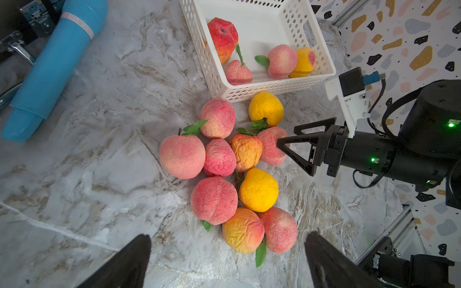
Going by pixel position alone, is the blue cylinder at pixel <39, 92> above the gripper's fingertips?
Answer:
Yep.
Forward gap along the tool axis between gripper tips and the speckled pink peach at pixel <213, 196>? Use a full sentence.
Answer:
The forward distance from the fingertips along the gripper's axis to the speckled pink peach at pixel <213, 196> is 11.9 centimetres.
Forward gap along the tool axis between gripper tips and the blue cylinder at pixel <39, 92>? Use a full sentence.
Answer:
The forward distance from the fingertips along the gripper's axis to the blue cylinder at pixel <39, 92> is 15.0 centimetres.
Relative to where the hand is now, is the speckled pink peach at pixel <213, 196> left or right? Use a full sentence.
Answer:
To grasp the speckled pink peach at pixel <213, 196>, the jaws have to slide left.
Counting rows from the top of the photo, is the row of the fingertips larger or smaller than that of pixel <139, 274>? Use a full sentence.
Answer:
The row number is smaller for the fingertips.
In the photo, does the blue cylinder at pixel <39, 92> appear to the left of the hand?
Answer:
Yep
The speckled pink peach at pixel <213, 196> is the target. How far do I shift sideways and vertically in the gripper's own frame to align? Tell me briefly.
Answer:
Go 2.1 centimetres left and 7.4 centimetres down.
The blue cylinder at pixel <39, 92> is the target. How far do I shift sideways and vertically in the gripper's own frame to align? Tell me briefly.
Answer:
Move 23.6 centimetres left and 5.7 centimetres up.
